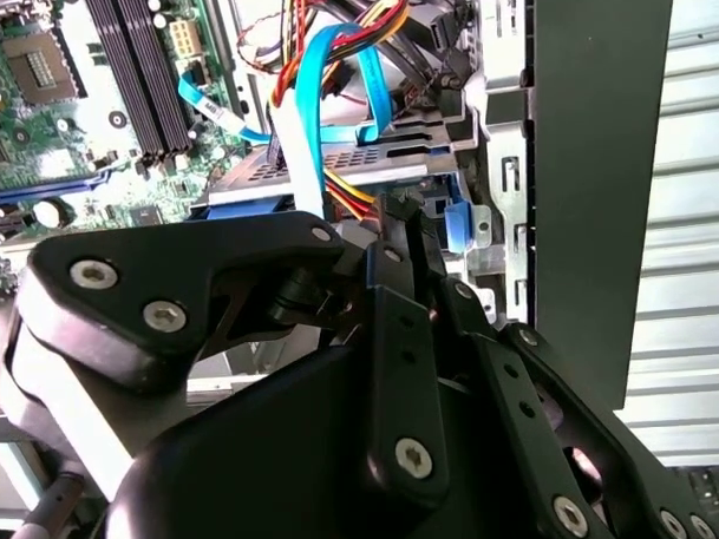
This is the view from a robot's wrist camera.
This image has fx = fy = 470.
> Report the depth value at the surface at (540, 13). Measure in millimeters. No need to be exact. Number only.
124
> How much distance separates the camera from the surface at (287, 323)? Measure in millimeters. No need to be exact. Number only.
113
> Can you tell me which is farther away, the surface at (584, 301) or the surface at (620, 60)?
surface at (584, 301)
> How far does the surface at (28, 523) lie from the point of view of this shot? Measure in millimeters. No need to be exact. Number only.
471
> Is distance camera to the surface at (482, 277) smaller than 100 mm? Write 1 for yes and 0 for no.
0
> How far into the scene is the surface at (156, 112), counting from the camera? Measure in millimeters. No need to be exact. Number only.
302
